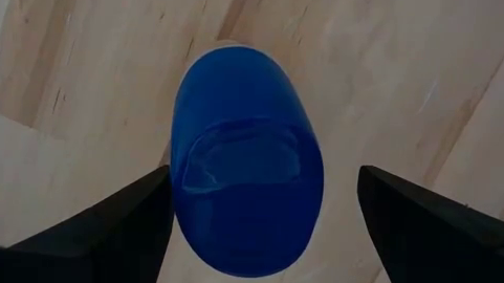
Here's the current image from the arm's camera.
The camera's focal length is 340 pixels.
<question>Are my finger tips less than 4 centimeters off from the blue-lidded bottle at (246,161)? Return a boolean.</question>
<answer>True</answer>
